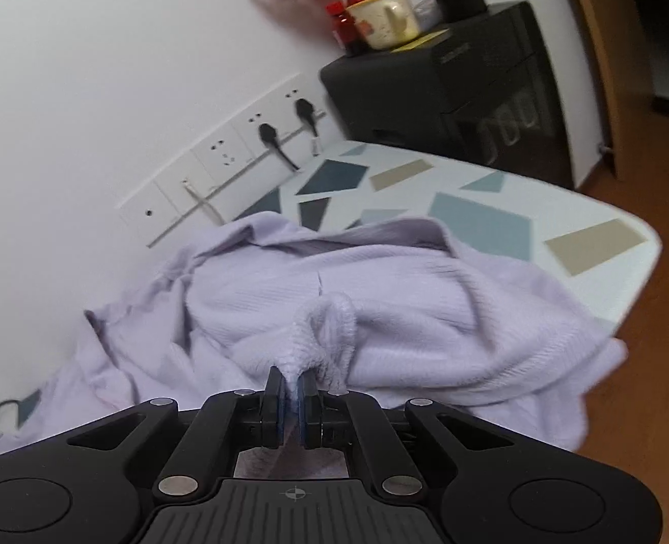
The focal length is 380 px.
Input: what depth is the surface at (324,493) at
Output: Judging by eye, the surface at (324,493) is 5.6 centimetres from the camera.
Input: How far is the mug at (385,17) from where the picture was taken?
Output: Judging by eye, the mug at (385,17) is 48.7 centimetres from the camera.
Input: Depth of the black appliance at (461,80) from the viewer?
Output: The camera's distance to the black appliance at (461,80) comes out to 47.2 centimetres.
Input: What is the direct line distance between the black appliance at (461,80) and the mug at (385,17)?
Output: The distance separating the black appliance at (461,80) and the mug at (385,17) is roughly 15.3 centimetres.
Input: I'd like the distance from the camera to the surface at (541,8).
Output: From where the picture was taken, the surface at (541,8) is about 82.3 centimetres away.
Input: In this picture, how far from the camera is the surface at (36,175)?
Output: The photo places the surface at (36,175) at a depth of 47.6 centimetres.
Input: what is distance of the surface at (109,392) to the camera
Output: The surface at (109,392) is at a depth of 44.2 centimetres.
